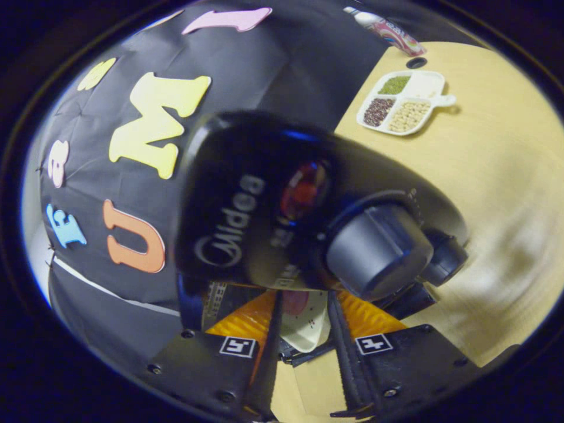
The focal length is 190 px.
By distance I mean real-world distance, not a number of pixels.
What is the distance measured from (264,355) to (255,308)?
0.140 ft

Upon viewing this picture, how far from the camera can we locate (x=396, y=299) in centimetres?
12.7

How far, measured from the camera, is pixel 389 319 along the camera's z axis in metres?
0.068

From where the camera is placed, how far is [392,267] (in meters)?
0.037

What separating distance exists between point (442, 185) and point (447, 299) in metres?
0.135

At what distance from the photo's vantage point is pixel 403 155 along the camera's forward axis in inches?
7.89

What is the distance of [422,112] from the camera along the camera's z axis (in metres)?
0.157

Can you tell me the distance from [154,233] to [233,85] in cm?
56.7

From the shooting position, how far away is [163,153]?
421 mm

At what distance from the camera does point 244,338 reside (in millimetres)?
64

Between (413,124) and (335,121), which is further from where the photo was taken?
(335,121)

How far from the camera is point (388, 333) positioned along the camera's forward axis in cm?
5.5

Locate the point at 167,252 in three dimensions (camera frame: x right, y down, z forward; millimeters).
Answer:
(-425, 164, 577)

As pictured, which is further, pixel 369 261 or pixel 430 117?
pixel 430 117

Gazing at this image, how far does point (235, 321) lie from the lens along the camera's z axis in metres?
0.079

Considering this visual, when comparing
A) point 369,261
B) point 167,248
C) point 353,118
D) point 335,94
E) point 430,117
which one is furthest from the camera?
point 167,248

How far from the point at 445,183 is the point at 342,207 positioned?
0.605 feet

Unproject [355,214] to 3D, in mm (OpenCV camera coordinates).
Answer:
(20, 1, 47)

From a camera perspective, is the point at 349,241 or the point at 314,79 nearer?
the point at 349,241

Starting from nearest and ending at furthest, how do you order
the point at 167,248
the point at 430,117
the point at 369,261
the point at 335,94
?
the point at 369,261 → the point at 430,117 → the point at 335,94 → the point at 167,248

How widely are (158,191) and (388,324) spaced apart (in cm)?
59.9

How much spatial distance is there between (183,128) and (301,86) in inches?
12.98

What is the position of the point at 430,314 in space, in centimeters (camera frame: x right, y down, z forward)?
(14.3, 11.5, 11.1)
